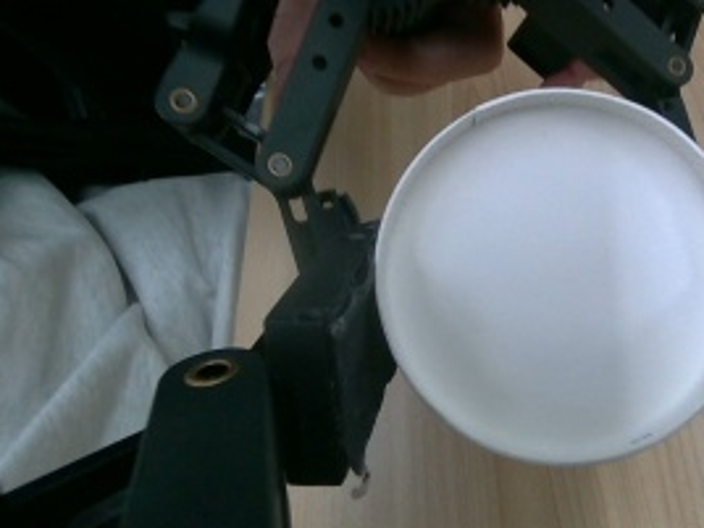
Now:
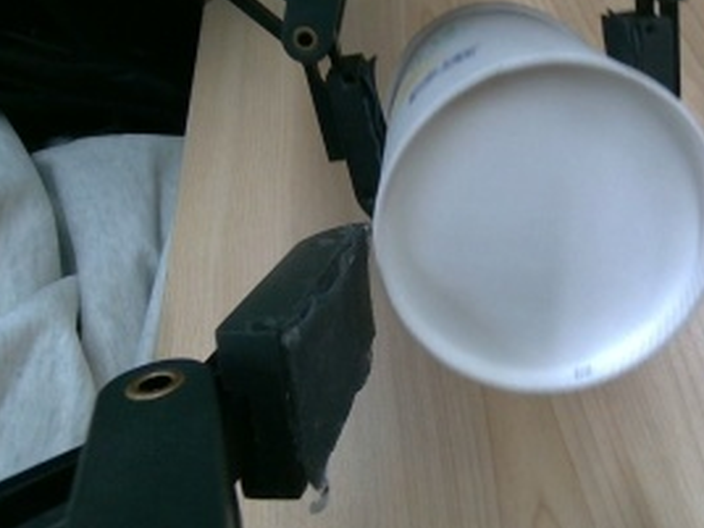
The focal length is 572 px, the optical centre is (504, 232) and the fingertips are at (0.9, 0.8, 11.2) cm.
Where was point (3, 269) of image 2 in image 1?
[88, 301]
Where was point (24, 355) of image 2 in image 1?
[126, 370]
